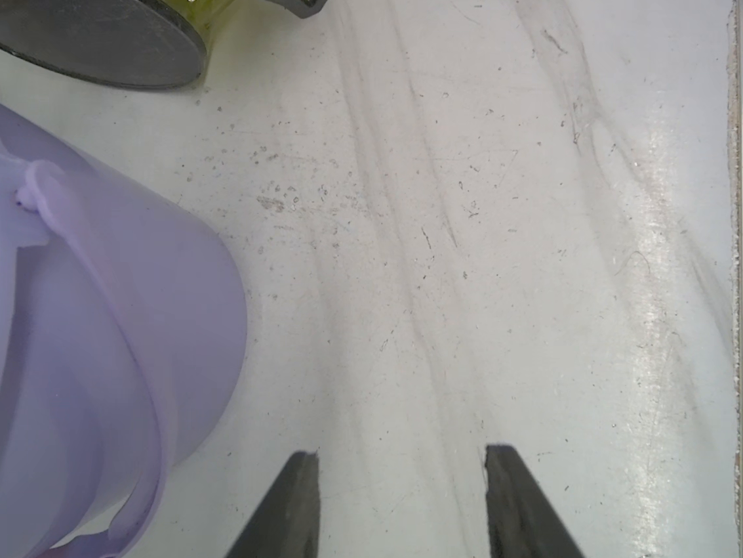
Can you confirm whether the gripper is to the right of the handle near (82, 557)? -> Yes
As seen in this image, should the gripper go up or down to move toward the handle near (82, 557)? -> Down
